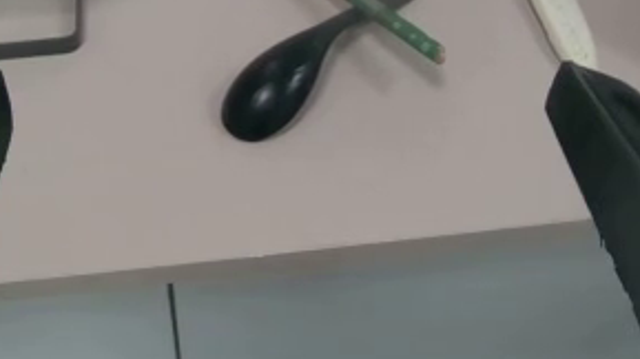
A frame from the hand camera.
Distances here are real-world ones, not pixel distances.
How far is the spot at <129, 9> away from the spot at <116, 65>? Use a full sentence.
Taking depth into account, the spot at <129, 9> and the spot at <116, 65> are 4.6cm apart.
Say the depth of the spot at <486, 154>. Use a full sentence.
The spot at <486, 154> has a depth from the camera of 37.6cm.
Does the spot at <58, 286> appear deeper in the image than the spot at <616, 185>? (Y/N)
Y
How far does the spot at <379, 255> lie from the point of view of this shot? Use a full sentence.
The z-distance from the camera to the spot at <379, 255> is 34.2cm.
